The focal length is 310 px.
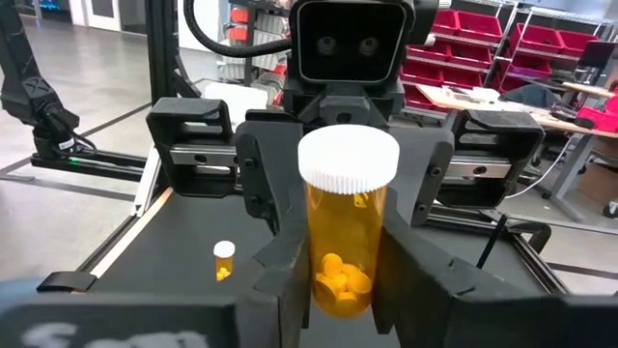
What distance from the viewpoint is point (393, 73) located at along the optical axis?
6.18 inches

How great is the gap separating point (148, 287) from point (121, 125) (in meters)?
2.924

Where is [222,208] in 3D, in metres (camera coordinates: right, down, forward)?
(-0.167, 0.061, 0.592)

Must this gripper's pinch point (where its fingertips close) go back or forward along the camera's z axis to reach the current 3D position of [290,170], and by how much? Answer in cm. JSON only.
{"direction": "forward", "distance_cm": 2.3}

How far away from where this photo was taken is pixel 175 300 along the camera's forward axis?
3.5 cm

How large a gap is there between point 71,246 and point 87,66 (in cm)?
388.2

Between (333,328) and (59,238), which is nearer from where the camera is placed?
(333,328)

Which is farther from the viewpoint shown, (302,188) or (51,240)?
(51,240)

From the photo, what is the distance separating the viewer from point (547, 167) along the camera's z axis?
10.476 ft

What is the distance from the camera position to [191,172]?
176mm

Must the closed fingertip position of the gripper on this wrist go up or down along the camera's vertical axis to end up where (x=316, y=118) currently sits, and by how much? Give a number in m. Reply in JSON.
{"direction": "up", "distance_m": 0.047}

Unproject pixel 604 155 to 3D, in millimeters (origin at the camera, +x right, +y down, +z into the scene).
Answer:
(2652, -188, 2793)

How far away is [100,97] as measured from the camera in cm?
337.0

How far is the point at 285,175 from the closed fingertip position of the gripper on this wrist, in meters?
0.036

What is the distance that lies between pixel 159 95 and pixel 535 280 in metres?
0.736

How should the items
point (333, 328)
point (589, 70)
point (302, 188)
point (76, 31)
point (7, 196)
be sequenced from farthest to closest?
point (76, 31), point (589, 70), point (7, 196), point (333, 328), point (302, 188)

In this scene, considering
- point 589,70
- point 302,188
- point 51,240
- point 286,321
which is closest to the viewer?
point 286,321

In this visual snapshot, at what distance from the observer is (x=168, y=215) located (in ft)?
1.813

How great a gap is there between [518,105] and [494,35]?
5.644ft

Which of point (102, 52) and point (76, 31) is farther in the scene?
point (76, 31)

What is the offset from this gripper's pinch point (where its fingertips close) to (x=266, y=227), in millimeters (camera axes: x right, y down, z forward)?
(-89, 74, 453)

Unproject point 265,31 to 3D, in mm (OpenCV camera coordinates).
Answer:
(-355, -1121, 2417)

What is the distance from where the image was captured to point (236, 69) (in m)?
2.557

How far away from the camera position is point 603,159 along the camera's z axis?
9.305 feet

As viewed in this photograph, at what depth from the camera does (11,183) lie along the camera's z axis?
1880 millimetres

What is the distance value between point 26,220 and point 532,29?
525.6 cm

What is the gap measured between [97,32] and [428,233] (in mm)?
6900
